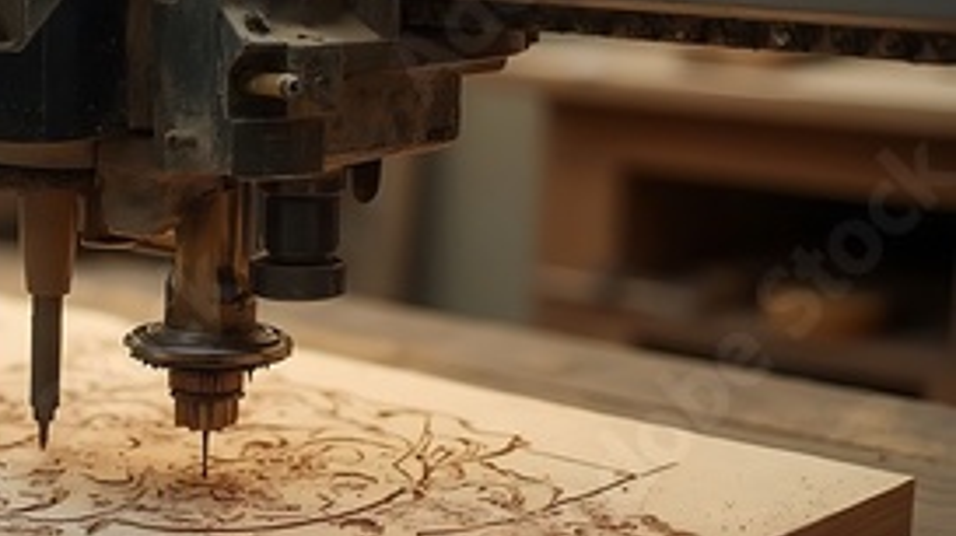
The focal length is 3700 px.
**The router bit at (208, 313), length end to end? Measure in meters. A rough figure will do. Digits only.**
0.1

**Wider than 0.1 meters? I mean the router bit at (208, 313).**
nope

